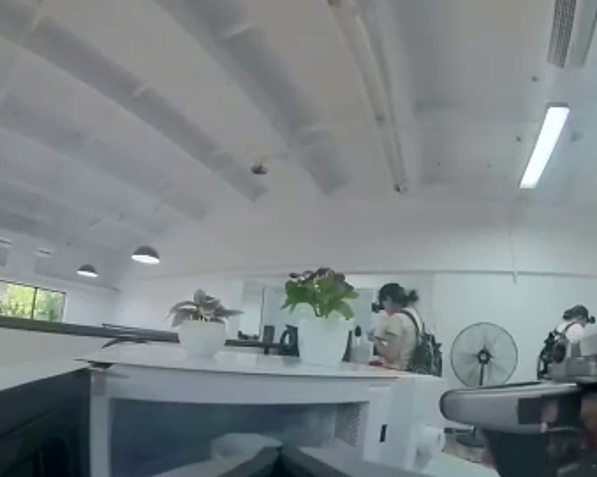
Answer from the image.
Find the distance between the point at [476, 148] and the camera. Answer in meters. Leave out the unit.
3.055

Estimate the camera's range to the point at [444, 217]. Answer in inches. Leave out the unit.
143.0

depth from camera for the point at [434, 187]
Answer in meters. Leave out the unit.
3.841

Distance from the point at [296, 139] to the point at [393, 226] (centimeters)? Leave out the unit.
179.9

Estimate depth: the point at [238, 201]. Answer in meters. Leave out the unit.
4.933

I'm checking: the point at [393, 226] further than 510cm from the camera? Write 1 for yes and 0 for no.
0

